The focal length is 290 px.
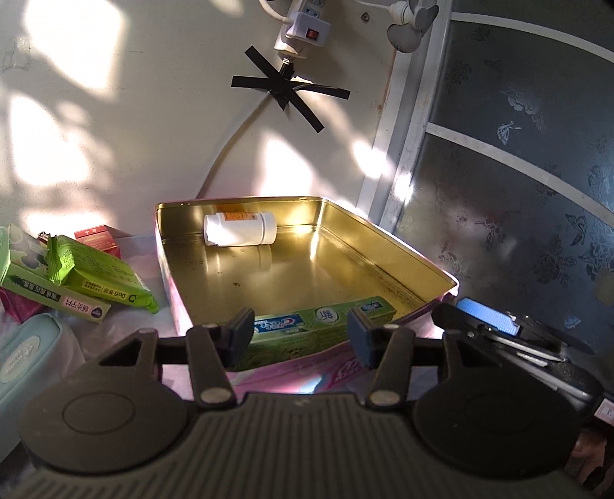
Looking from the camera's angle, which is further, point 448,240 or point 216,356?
point 448,240

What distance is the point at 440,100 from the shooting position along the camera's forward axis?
493 mm

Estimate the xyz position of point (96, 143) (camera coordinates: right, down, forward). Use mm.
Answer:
(-291, -148, 315)

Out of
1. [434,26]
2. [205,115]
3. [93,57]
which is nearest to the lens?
[93,57]

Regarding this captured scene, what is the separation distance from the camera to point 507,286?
431 mm

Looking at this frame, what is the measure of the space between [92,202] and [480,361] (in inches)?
18.88

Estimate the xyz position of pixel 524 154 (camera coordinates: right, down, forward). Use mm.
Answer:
(395, -162, 370)

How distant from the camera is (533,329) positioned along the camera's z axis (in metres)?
0.17

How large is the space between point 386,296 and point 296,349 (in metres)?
0.21

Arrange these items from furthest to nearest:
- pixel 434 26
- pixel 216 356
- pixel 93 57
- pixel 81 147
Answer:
1. pixel 434 26
2. pixel 81 147
3. pixel 93 57
4. pixel 216 356

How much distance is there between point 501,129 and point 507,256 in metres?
0.23

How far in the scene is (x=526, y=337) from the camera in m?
0.17

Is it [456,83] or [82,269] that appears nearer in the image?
[82,269]

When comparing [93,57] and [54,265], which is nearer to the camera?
[54,265]

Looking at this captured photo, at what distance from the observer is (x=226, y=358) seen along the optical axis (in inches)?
3.99

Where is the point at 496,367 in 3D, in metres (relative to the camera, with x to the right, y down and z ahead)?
(0.056, 0.034, 0.062)

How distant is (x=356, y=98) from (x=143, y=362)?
0.58m

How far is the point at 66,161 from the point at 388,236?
49.6 centimetres

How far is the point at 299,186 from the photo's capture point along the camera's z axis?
0.56 m

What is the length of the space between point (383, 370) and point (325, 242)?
0.45 meters

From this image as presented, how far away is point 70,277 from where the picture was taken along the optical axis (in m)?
0.19

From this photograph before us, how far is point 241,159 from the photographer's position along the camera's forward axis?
1.510 feet

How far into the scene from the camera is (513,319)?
185 mm
